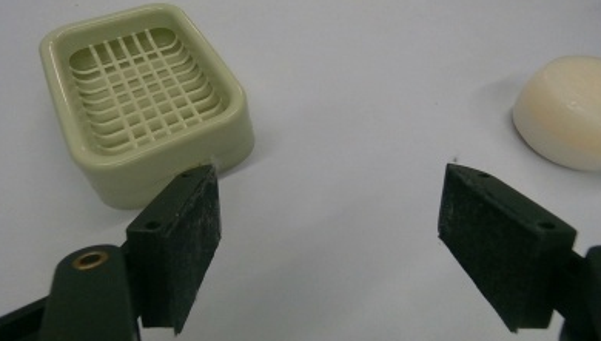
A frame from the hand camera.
Operator: Give the depth of point (262,290) relative to the camera. Measure in mm. Leave out the unit.
Robot: 145
Operator: In this photo, does point (8,85) lie less than 400mm from the point the shot was taken from?
Robot: Yes.
Operator: Can you tell how far point (20,60) is from the camera, in mm? Leave out the unit.
Robot: 224
Operator: What is the depth separation between point (168,283) and point (598,141), the farther of the two, in mm? Leave out the unit.
Robot: 101
Operator: Find the depth of point (470,47). Measure in mm. Leave out the unit.
Robot: 256
Operator: Depth of point (25,238) from the viewer, in mm? Leave out the unit.
Robot: 152
